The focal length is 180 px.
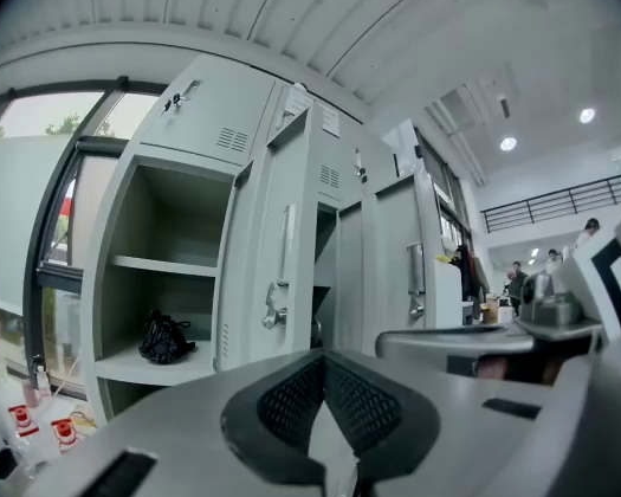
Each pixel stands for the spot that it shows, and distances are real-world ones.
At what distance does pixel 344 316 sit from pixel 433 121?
5.173 metres

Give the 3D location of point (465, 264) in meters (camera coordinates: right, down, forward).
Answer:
(1.857, 0.167, 1.711)

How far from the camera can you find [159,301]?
543 mm

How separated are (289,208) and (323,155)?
16.88 inches

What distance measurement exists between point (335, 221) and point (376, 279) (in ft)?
0.834

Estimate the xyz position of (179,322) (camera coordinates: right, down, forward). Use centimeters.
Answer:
(-49.9, 26.9, 56.3)

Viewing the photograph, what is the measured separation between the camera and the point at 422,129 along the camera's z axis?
11.403ft

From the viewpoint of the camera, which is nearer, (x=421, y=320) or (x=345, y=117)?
(x=421, y=320)

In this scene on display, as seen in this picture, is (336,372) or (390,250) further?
(390,250)

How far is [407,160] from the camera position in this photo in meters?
1.922

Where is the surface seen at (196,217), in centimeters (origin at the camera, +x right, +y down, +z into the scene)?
(-45.7, -13.0, 66.1)

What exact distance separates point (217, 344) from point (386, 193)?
1.617 ft

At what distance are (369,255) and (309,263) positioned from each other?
27.1 centimetres

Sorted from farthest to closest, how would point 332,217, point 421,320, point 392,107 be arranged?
1. point 392,107
2. point 332,217
3. point 421,320

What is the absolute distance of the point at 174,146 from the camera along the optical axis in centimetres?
33.1

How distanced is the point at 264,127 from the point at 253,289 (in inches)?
18.28

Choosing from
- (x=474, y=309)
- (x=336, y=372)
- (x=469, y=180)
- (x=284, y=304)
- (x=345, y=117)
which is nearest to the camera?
(x=336, y=372)

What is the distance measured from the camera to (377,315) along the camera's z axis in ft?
1.136

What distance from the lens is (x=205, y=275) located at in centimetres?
36.3

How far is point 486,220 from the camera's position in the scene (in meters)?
4.056

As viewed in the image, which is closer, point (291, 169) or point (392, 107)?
point (291, 169)

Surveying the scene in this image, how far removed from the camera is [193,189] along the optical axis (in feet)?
1.452

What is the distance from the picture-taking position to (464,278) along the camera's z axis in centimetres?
168.9
